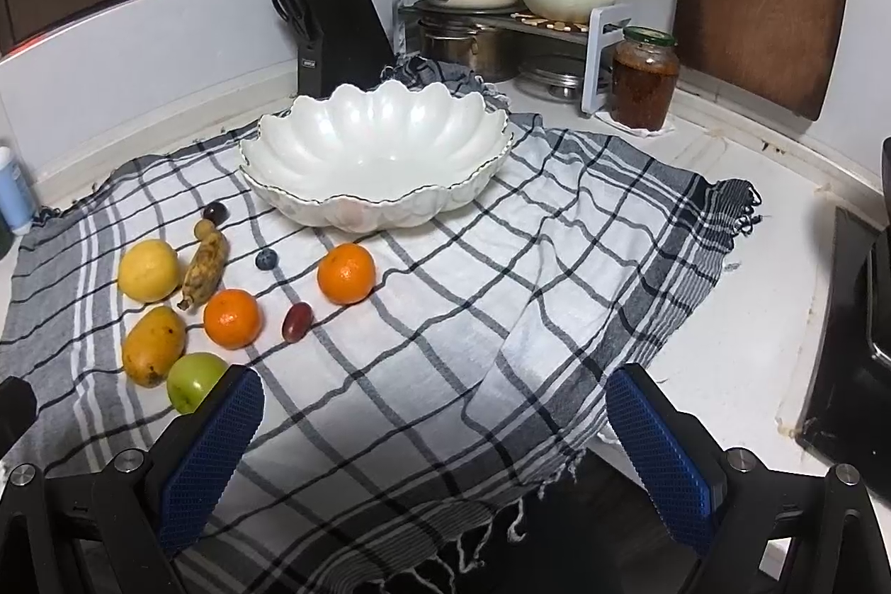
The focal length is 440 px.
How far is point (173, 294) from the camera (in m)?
0.35
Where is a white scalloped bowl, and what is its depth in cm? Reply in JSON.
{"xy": [390, 156], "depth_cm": 51.7}
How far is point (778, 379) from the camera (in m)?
0.25
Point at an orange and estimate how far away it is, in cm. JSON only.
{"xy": [347, 270], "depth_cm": 32.0}
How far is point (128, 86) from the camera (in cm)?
52.9
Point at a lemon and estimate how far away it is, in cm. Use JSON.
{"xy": [150, 267], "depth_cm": 31.5}
